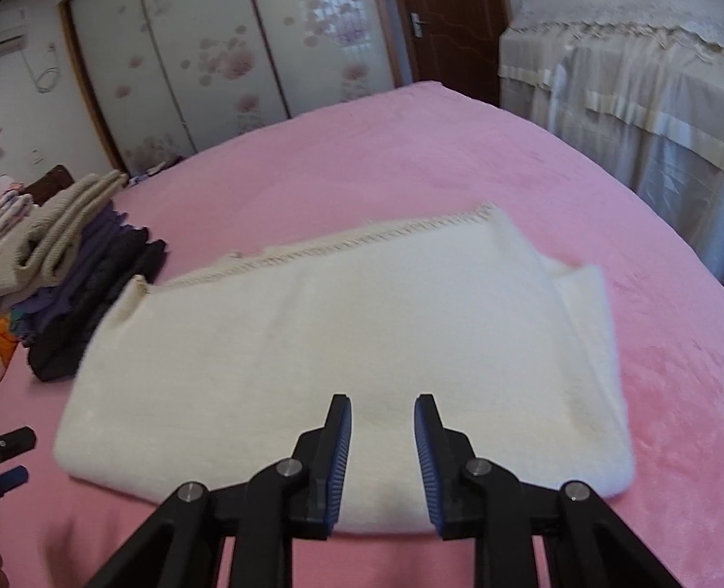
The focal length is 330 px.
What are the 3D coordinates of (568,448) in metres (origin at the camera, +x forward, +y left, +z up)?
(0.158, -0.125, -0.093)

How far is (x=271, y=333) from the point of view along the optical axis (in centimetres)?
30.4

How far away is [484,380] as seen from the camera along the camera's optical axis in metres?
0.215

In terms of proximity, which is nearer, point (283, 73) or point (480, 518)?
point (480, 518)

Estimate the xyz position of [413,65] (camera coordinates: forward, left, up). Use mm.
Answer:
(2141, -366, 1809)

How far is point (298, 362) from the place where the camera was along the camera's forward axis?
0.271 metres

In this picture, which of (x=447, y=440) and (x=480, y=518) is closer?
(x=480, y=518)

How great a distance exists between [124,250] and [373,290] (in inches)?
17.14

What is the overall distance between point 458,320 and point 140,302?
1.398 ft

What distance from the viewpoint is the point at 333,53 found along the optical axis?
5.293ft

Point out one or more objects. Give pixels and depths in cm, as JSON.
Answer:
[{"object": "garment", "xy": [327, 324], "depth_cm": 29.4}]

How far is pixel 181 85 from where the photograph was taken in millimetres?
1617

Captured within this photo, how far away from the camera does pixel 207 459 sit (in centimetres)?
20.7

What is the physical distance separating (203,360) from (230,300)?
3.30 inches

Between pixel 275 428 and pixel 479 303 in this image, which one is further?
pixel 479 303

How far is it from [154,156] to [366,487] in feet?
8.448

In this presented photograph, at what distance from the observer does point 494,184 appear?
0.420 m

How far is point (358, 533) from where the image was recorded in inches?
6.37
